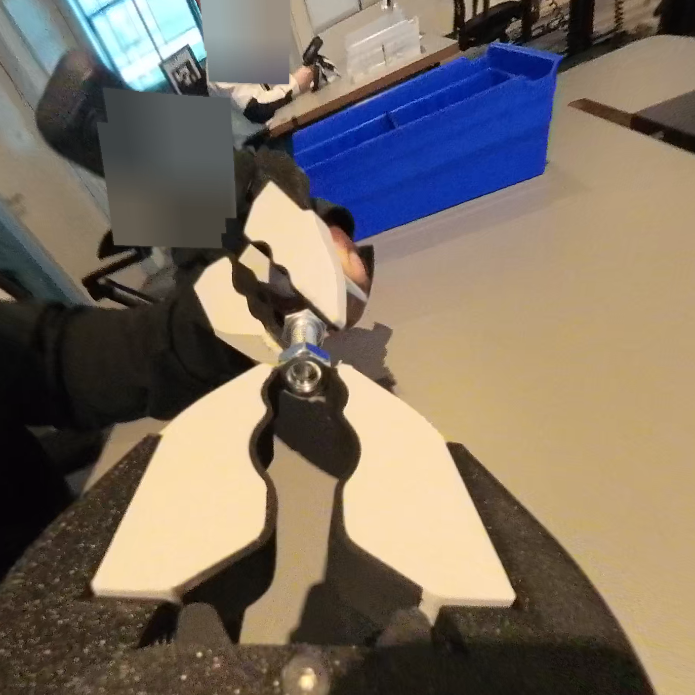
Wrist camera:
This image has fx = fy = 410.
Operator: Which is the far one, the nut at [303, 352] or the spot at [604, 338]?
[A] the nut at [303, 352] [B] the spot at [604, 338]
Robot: B
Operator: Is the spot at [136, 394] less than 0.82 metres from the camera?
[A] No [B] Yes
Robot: B
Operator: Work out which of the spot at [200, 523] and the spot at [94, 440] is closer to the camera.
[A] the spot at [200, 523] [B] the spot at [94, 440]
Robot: A
